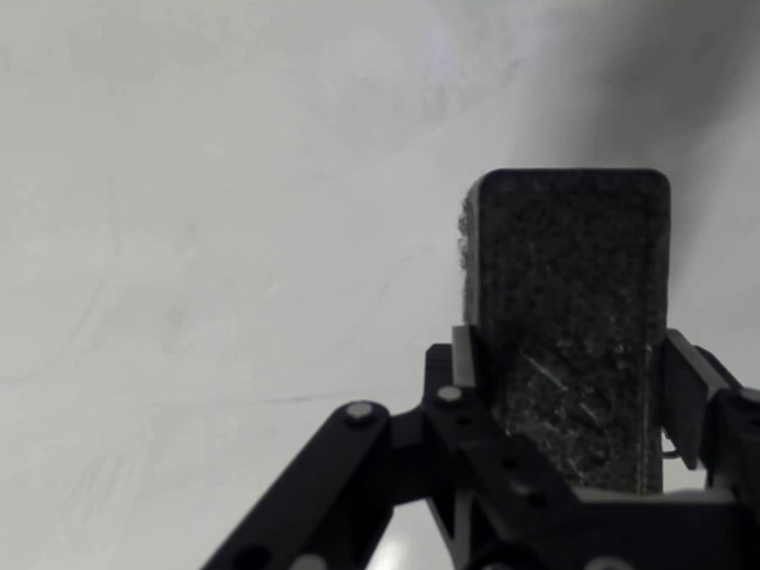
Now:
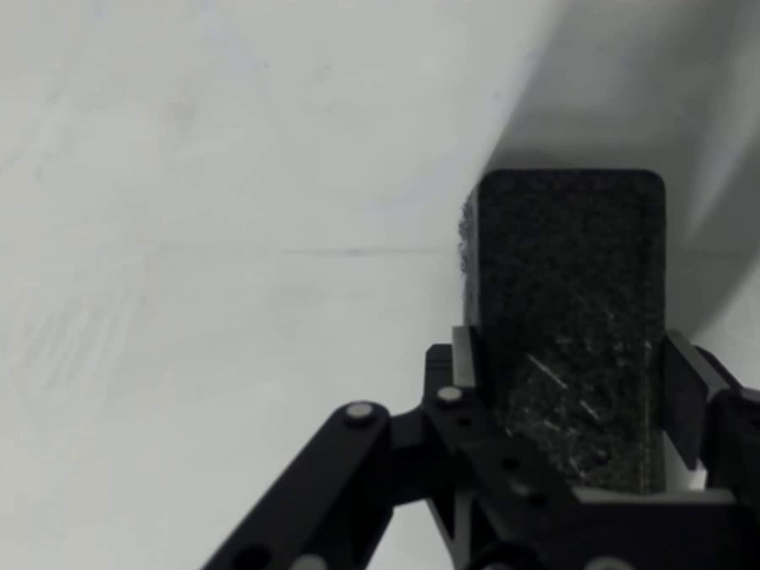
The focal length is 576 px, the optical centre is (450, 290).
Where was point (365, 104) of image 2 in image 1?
[301, 299]
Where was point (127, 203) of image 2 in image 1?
[142, 379]
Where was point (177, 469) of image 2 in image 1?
[182, 568]
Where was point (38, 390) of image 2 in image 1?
[80, 519]
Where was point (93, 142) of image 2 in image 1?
[118, 340]
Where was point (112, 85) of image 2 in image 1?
[130, 300]
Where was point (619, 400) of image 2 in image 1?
moved
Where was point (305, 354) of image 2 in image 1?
[270, 473]
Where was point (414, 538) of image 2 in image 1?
out of view
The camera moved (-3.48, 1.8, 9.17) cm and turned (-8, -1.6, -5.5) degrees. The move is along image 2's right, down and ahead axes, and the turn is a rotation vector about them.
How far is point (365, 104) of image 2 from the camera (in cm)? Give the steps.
In image 1: (301, 299)
Lens distortion: small
Corrected for the turn = (301, 299) rotated by (8, 1.6, 5.5) degrees = (320, 205)
Shift in y = 205 − 104 = 101 px
Pixels from centre = 205 − 290 = -85 px
Depth = (focal length × move down − pixels from centre × move ahead) ÷ shift = (576 × 1.8 − (-85) × 9.17) ÷ 101 = (1036.8 − (-779.45)) ÷ 101 = 1816.25 ÷ 101 = 18.0 cm
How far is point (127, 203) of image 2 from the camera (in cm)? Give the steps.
In image 1: (142, 379)
Lens distortion: small
Corrected for the turn = (142, 379) rotated by (8, 1.6, 5.5) degrees = (162, 269)
Shift in y = 269 − 203 = 66 px
Pixels from centre = 269 − 290 = -21 px
Depth = (focal length × move down − pixels from centre × move ahead) ÷ shift = (576 × 1.8 − (-21) × 9.17) ÷ 66 = (1036.8 − (-192.57)) ÷ 66 = 1229.37 ÷ 66 = 18.6 cm
